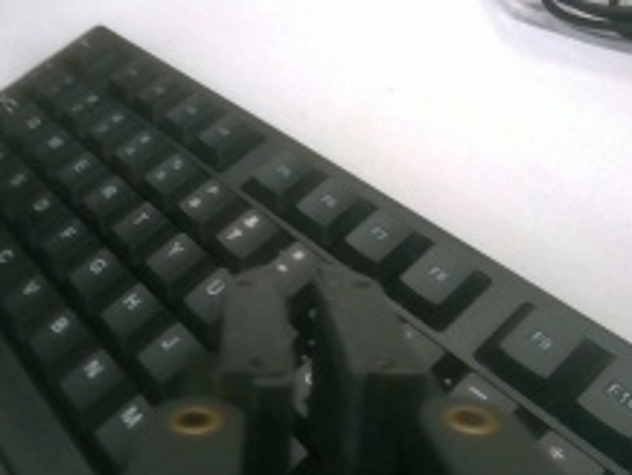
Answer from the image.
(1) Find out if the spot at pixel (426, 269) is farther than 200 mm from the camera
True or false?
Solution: false
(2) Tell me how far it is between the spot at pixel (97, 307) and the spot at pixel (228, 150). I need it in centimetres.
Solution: 6.4 cm
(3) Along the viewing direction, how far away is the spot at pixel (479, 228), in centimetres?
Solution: 19.5 cm
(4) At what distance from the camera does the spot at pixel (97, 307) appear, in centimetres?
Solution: 16.9 cm
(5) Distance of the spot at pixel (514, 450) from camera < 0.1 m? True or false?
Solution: true
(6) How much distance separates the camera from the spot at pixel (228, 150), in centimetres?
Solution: 19.8 cm
